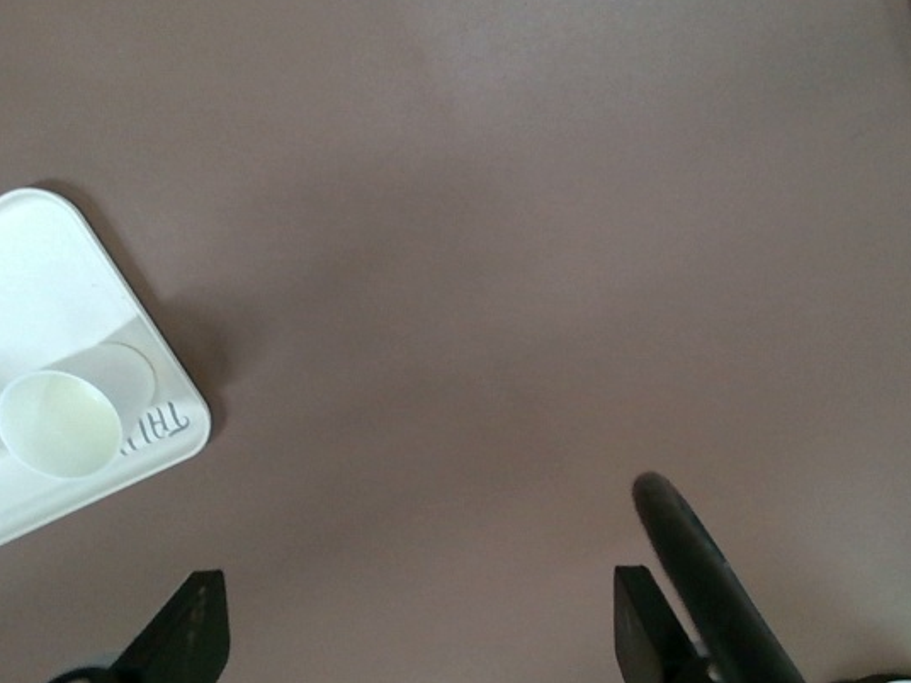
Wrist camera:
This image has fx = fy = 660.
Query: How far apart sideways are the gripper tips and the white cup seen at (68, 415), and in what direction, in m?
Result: Left by 0.246 meters.
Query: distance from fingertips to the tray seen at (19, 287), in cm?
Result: 43.5 centimeters.
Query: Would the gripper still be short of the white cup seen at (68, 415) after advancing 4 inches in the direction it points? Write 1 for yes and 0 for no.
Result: 1
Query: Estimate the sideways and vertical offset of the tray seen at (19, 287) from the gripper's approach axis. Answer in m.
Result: Left by 0.300 meters, up by 0.060 meters.
